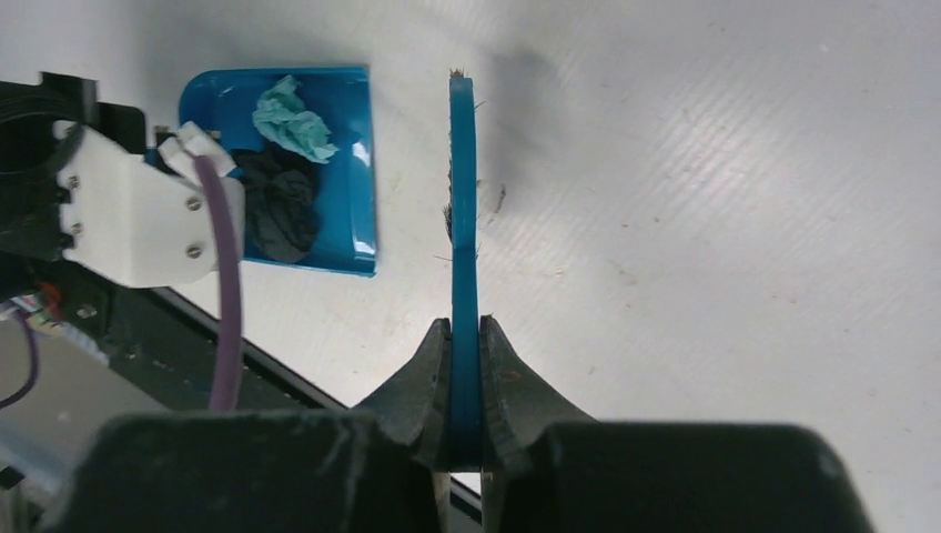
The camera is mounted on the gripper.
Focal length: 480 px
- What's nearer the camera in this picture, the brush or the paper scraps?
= brush
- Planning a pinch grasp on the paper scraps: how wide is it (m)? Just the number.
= 0.033
